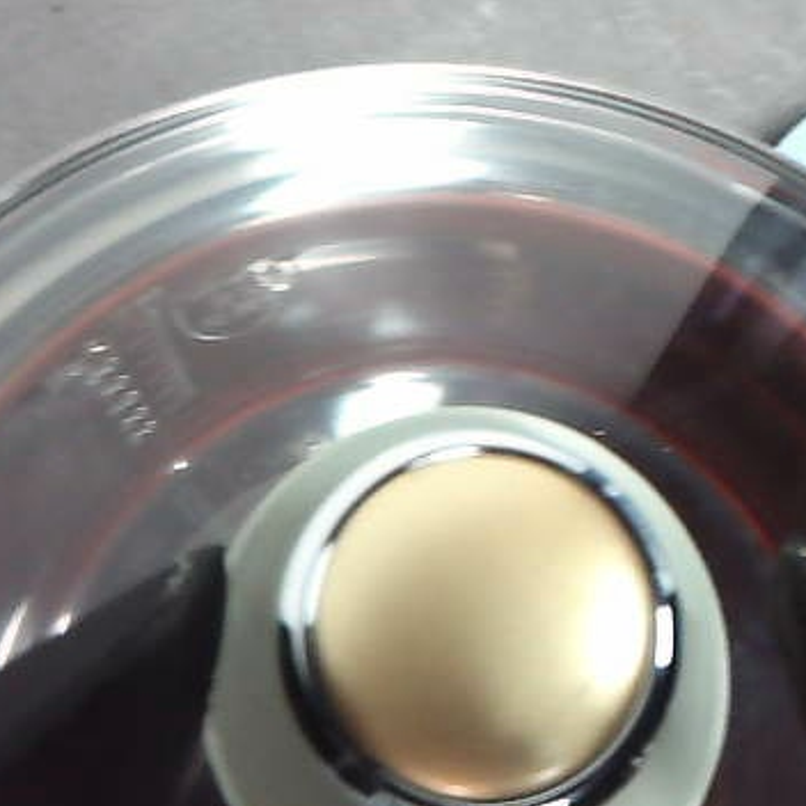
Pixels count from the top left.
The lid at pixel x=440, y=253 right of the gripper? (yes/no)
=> No.
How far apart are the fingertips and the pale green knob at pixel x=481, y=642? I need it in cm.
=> ~1.8 centimetres.
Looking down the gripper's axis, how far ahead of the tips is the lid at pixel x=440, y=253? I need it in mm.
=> ~101 millimetres.
